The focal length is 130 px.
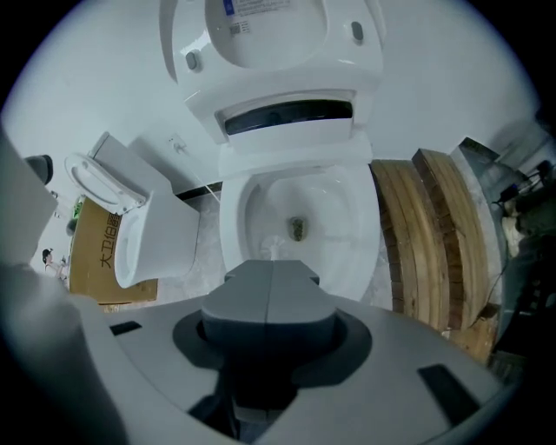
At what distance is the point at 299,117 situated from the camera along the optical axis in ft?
0.764

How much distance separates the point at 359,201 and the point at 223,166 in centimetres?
35.5

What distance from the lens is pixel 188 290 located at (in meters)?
0.703

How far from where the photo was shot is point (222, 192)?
1.129 feet

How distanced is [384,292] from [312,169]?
655 millimetres

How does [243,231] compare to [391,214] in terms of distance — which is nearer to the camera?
[243,231]

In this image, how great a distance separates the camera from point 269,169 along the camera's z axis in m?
0.320

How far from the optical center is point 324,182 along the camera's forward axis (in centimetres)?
38.5

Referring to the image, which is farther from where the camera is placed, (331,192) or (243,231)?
(331,192)

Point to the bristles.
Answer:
[272, 249]

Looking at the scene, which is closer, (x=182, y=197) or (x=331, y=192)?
(x=331, y=192)

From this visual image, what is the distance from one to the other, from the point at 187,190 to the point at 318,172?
0.892m

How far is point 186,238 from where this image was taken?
70.1 centimetres

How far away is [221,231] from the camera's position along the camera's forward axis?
1.007 ft

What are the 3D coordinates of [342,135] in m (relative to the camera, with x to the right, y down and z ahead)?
(0.157, -0.208, 0.251)

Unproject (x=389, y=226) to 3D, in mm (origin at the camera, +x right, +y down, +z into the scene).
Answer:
(551, 9, 516)

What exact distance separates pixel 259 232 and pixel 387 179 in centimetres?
71.5

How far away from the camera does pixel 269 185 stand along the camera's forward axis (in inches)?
17.11
